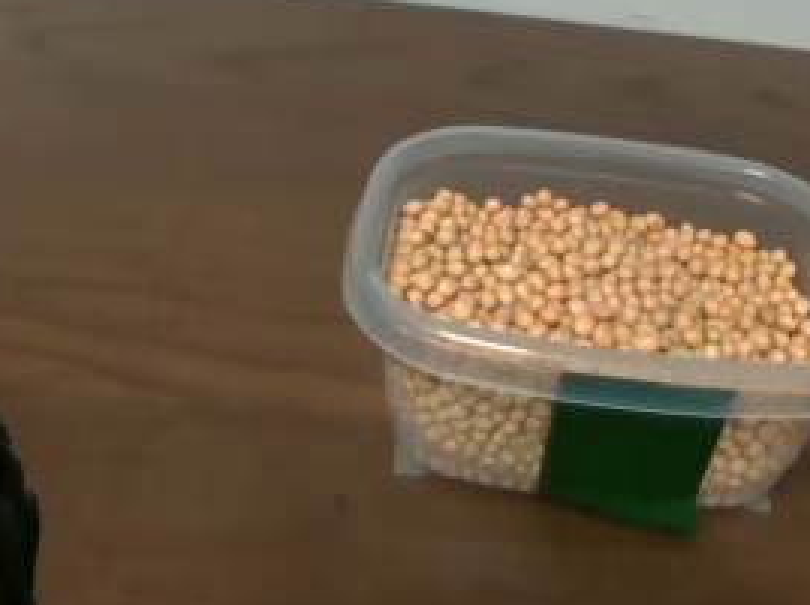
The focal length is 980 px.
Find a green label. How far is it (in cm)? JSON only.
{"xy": [627, 456], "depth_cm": 27.4}
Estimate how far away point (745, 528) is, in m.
0.303
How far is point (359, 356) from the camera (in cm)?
34.6
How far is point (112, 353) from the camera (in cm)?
33.3
